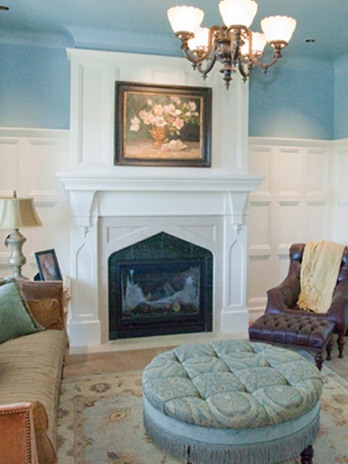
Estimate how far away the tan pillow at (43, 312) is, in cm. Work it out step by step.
Edge pixels: (29, 308), (62, 308)
Actual size ≈ 23.5 cm
Size in the image = 62 - 29 = 33 px
Focal length ≈ 470 px
Depth = focal length · actual size / size in the image = 470 · 23.5 / 33 = 334.7 cm
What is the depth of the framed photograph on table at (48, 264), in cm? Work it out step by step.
Edge pixels: (45, 249), (51, 281)
Actual size ≈ 27.0 cm
Size in the image = √((51 - 45)² + (281 - 249)²) = 33 px
Depth = focal length · actual size / size in the image = 470 · 27.0 / 33 = 384.5 cm
